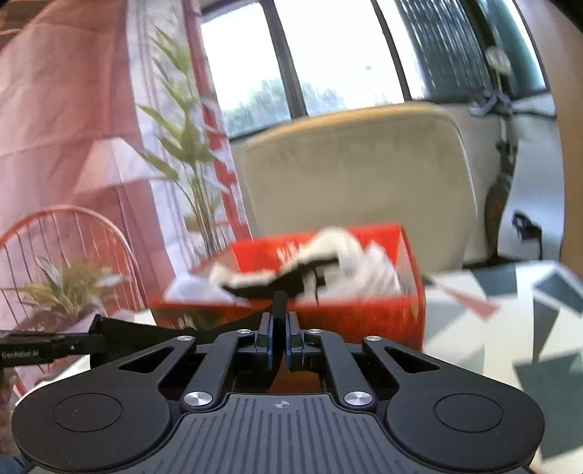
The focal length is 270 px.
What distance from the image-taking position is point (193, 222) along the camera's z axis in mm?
800

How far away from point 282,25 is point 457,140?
1828 mm

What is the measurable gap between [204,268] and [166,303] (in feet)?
0.436

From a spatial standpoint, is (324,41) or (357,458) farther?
(324,41)

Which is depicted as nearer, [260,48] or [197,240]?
[197,240]

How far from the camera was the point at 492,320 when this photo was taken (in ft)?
0.961

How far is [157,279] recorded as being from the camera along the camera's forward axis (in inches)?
26.75

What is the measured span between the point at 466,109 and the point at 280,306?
1822 mm

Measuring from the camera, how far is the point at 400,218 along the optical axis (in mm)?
442

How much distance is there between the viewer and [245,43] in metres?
1.556

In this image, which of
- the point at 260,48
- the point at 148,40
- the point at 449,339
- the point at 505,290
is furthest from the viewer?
the point at 260,48

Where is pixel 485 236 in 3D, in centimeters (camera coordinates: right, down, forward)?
(127.8, -11.0, 132.5)

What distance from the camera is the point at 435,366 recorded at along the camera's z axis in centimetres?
6.6

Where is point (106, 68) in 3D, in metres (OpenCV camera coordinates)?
(-0.462, -0.496, 0.484)

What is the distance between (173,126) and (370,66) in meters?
1.426

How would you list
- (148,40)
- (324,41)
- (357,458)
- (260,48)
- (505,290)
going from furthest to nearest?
(260,48)
(324,41)
(148,40)
(505,290)
(357,458)

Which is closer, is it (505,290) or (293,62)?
(505,290)

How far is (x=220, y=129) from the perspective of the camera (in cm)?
90.3

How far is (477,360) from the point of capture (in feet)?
0.792

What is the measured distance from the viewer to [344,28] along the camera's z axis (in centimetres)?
133.6

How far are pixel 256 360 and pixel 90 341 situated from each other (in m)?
0.169

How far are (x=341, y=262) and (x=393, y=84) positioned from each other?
1706mm

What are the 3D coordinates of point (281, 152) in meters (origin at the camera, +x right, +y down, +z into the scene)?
(0.003, -0.171, 0.437)
